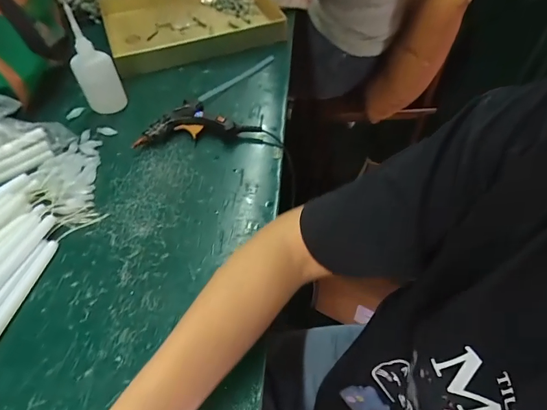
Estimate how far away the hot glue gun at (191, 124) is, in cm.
54.2
